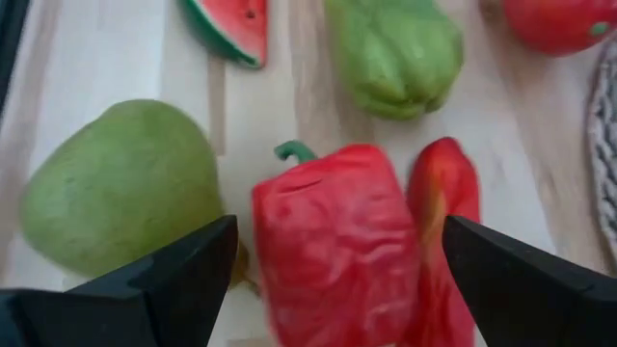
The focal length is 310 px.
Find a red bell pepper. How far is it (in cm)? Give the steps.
Position in the image: (337, 241)
Opposite edges: (255, 244), (416, 244)
Span in pixels = 416 - 255 = 161 px
Actual span: about 5.8 cm
Depth = focal length * actual span / span in pixels = 310 * 5.8 / 161 = 11.2 cm
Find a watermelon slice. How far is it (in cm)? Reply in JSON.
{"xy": [229, 20], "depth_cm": 19.6}
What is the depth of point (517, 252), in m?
0.074
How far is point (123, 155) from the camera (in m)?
0.106
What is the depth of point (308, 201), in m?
0.107
